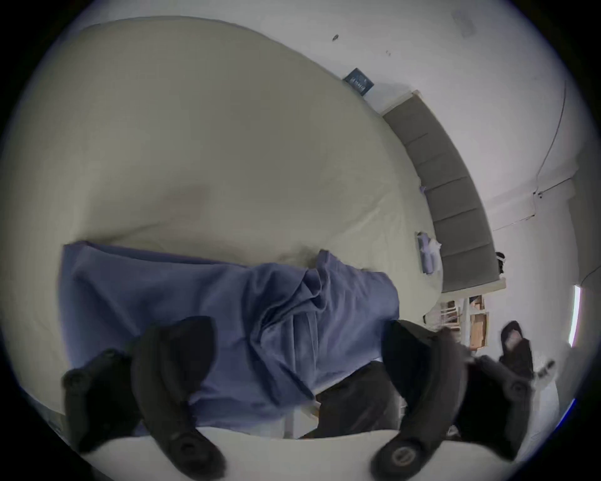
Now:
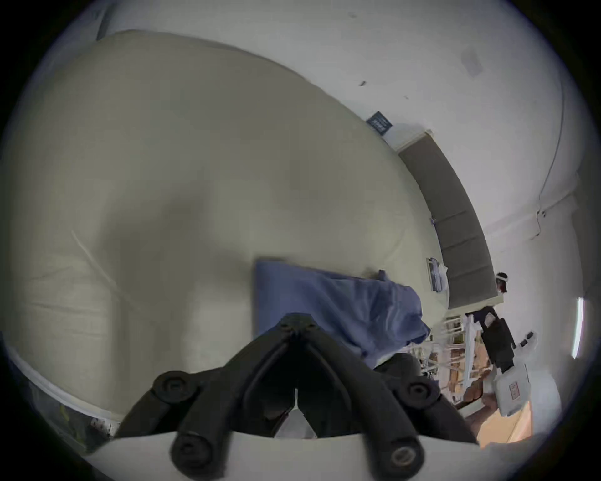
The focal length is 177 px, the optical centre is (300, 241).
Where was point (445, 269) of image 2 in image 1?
[438, 245]
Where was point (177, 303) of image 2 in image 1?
out of view
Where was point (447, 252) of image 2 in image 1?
[441, 225]
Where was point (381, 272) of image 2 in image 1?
[324, 254]
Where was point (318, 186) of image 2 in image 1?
[218, 127]
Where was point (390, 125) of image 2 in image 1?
[371, 84]
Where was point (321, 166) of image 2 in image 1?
[236, 104]
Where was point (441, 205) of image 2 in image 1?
[433, 171]
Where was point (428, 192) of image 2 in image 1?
[416, 156]
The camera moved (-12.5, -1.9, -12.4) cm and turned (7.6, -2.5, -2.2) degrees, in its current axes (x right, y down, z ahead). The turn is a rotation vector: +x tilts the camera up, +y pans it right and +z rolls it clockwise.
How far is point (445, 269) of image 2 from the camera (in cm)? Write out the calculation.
Same point in image 1: (438, 245)
Lens distortion: too large to triangulate
Depth by eye ≈ 70.6 cm
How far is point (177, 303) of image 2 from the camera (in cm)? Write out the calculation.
Same point in image 1: out of view, so can't triangulate
Depth by eye ≈ 13.4 cm
